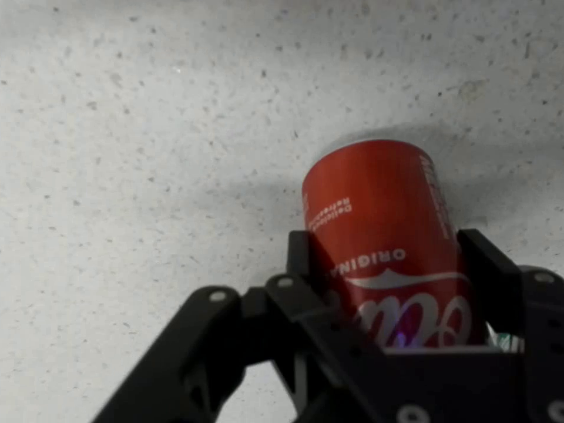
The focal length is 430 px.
> Work out how far the white speckled counter seen at column 103, row 177 is from the red can seen at column 375, row 188. Round it.
approx 11 centimeters
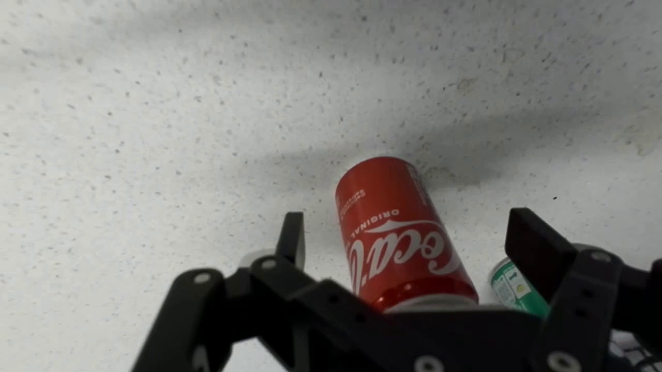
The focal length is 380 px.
> Work out how far pixel column 217, row 119 is from the can seen at column 399, row 232. Round it.
approx 11 centimeters
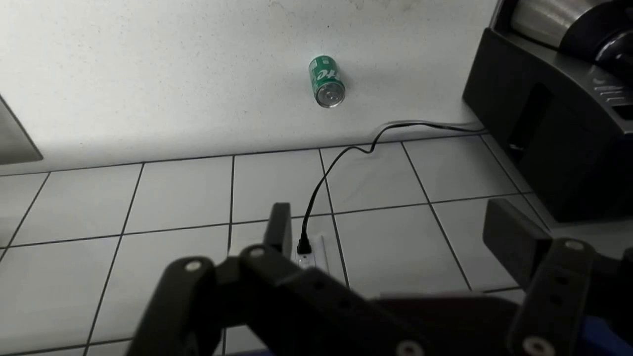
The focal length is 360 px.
> Work out how far pixel column 451, row 83 is from pixel column 552, row 51. Round it.
approx 21 centimeters
